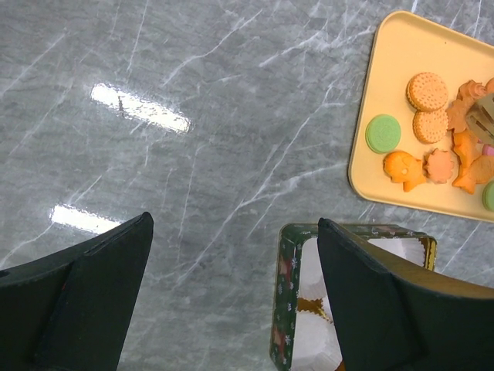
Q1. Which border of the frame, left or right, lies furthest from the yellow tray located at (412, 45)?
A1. left

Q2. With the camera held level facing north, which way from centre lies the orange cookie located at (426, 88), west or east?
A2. east

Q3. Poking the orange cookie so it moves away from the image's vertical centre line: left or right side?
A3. left

